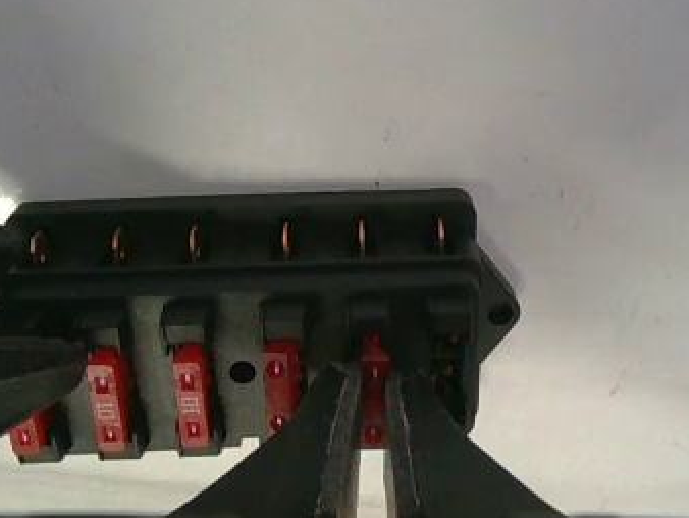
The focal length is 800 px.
point (x=384, y=43) depth (centimeters):
15
distance between point (x=384, y=43) and point (x=620, y=337) (centimeters):
9
depth to point (x=563, y=429) (centimeters):
19
dist point (x=563, y=429) to point (x=62, y=21) (centimeters):
14
point (x=217, y=43) camera distance (centimeters):
15
point (x=620, y=337) to point (x=62, y=21) depth separation (centimeters):
3
